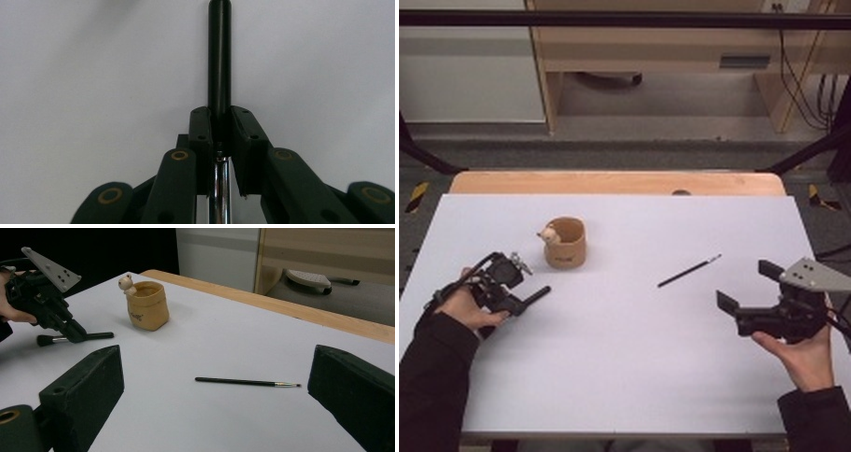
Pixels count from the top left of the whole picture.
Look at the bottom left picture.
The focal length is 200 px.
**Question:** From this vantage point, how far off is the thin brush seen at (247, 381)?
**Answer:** 29.4 centimeters.

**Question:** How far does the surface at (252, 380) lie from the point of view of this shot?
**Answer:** 29.6 centimeters.

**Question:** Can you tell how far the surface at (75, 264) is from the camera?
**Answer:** 116.7 centimeters.

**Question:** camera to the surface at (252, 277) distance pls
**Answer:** 152.8 centimeters.

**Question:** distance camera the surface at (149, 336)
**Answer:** 40.1 centimeters.

